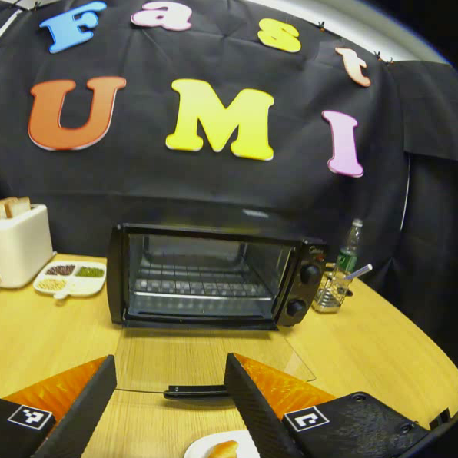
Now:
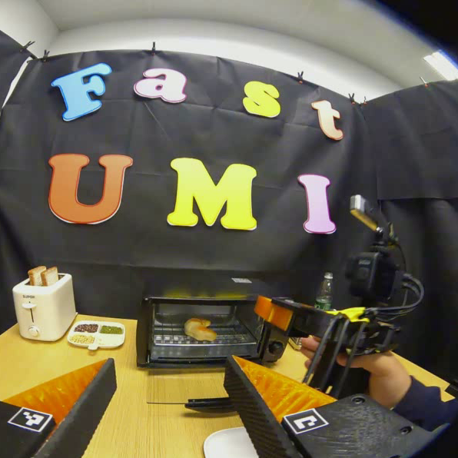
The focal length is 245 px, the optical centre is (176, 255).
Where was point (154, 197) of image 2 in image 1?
[150, 118]
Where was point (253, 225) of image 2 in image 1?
[269, 155]
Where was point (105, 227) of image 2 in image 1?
[92, 152]
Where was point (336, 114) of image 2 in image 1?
[362, 64]
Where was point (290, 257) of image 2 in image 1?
[312, 196]
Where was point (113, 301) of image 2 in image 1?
[97, 237]
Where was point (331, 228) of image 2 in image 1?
[359, 171]
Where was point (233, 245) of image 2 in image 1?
[245, 176]
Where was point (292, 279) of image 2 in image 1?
[314, 221]
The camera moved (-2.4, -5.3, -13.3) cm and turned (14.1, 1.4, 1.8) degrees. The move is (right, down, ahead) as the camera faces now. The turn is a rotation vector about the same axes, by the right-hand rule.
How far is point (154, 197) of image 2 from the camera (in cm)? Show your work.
Same point in image 1: (150, 118)
Lens distortion: too large to triangulate
Depth ≈ 81.9 cm
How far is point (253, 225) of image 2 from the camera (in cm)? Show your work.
Same point in image 1: (269, 155)
Lens distortion: too large to triangulate
Depth ≈ 87.1 cm
